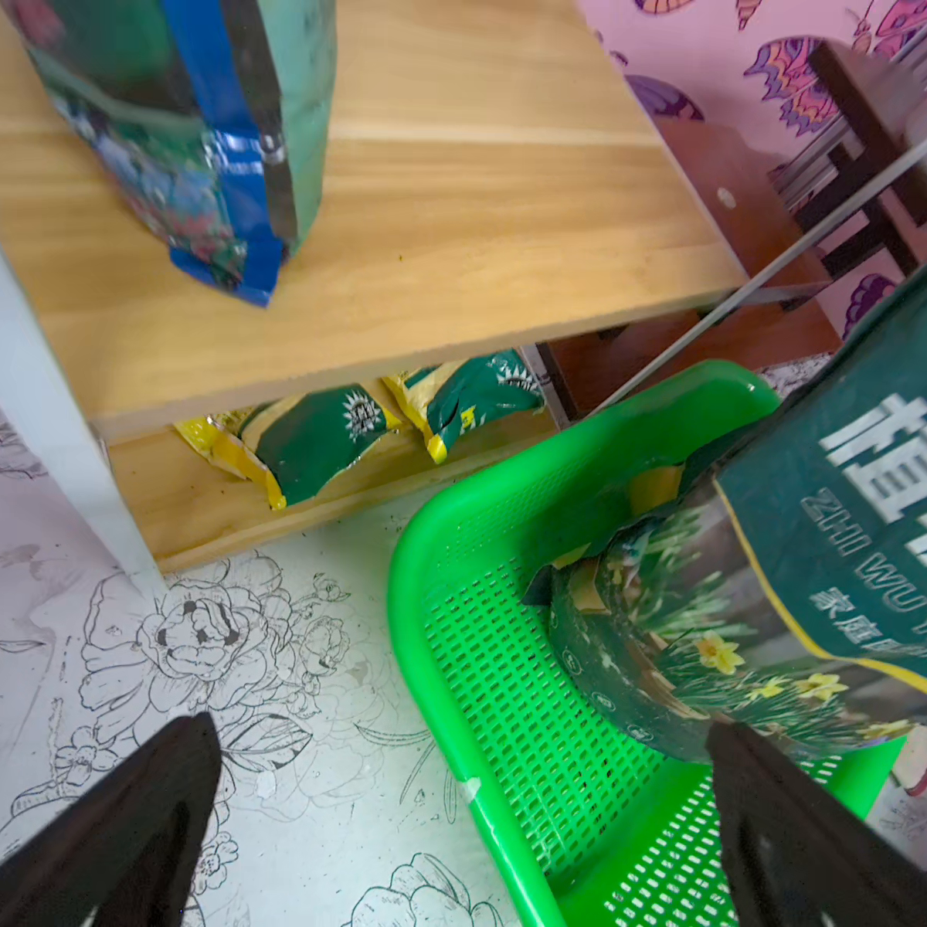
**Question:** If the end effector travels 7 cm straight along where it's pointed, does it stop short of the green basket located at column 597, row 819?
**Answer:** yes

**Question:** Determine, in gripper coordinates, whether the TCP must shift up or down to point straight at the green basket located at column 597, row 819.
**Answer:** down

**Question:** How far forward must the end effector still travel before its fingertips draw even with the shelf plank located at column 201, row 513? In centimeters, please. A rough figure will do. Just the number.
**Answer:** 18

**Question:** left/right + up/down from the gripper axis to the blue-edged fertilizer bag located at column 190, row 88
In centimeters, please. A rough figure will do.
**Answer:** left 5 and up 10

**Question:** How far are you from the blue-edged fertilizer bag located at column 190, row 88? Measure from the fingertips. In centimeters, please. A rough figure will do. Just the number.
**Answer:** 13

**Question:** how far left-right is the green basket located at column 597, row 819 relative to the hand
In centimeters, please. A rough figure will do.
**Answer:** right 9

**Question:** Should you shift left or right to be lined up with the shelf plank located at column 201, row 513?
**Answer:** left

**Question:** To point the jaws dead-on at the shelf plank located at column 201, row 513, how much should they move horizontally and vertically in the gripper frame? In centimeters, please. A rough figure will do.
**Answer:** left 14 and down 7

